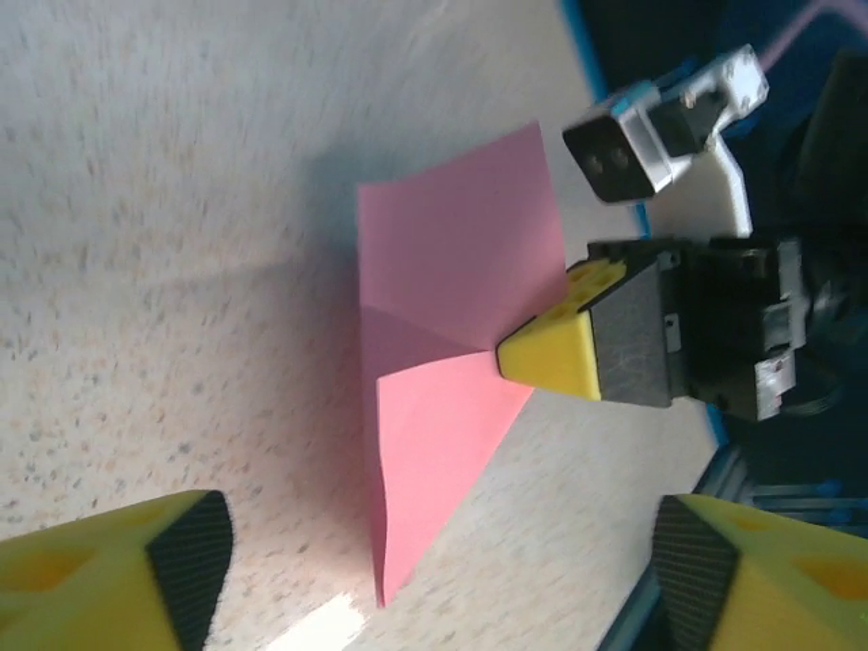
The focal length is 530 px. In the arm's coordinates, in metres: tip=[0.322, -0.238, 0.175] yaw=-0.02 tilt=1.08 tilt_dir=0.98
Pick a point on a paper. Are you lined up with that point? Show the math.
Paper: at (463, 238)
Where the gripper would land if lowered vertically: (140, 518)
Offset right in the picture: about 0.075 m
Offset up in the picture: about 0.115 m
Picture right, in the arm's axes = (cos(yaw), sin(yaw)) = (cos(-0.02), sin(-0.02)) = (1.000, -0.020)
Picture up, in the arm's axes = (-sin(yaw), cos(yaw)) = (0.020, 1.000)
Move = offset right * picture right + offset up * picture up = 0.075 * (1.000, -0.020) + 0.115 * (0.020, 1.000) = (0.077, 0.114) m
Target = tip + move = (0.322, -0.238) + (0.077, 0.114) = (0.399, -0.124) m
Length of the move = sqrt(0.077^2 + 0.114^2) = 0.138 m
Lined up (within 0.02 m)? 0.138 >= 0.02, so no
